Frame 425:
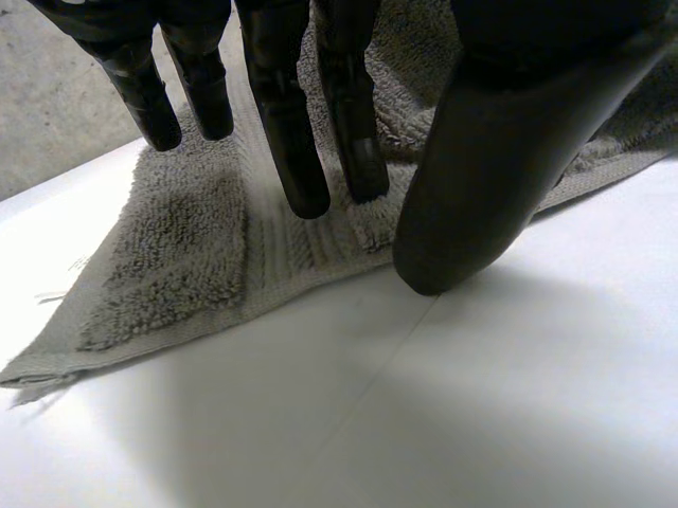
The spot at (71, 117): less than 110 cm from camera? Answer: yes
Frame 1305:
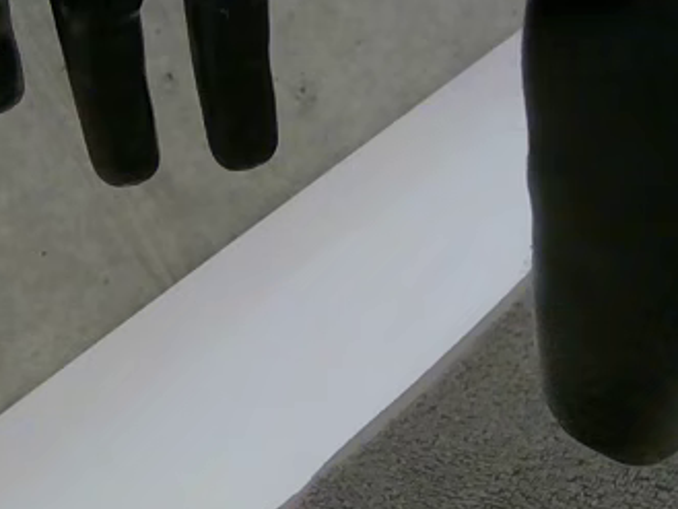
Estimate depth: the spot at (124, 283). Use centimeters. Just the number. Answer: 68.5
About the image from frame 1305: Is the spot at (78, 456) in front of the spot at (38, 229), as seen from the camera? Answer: yes
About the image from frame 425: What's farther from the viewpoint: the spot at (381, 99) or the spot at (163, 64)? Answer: spot at (163, 64)
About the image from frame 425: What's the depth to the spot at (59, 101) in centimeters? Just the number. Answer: 48.8
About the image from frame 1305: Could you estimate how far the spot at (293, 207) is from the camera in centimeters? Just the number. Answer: 73.9
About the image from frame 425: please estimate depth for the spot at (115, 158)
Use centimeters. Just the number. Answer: 47.3
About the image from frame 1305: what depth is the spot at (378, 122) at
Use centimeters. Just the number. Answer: 83.5
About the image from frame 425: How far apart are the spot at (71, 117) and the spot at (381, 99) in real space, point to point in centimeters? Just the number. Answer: 49.3
